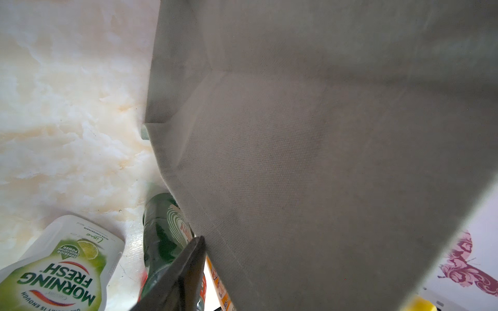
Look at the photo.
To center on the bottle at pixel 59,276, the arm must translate left.
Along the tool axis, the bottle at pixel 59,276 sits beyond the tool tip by three centimetres.
